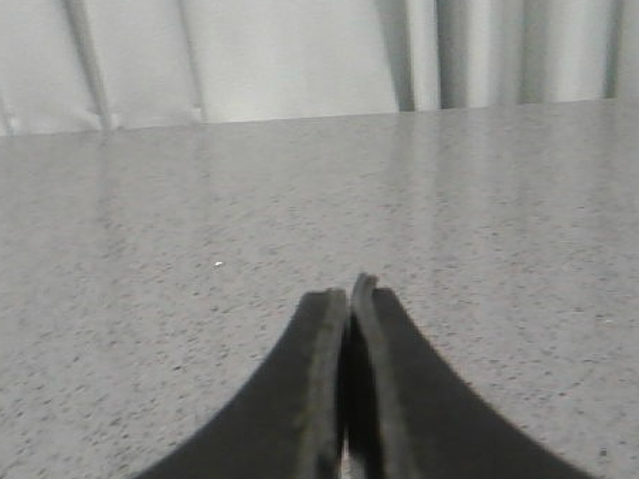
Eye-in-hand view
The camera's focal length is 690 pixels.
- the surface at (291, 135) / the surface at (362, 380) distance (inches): 21.7
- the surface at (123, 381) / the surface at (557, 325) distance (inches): 7.7
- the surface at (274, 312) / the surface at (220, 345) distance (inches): 1.4
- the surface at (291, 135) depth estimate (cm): 63.6
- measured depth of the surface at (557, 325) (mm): 325
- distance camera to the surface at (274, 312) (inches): 13.8
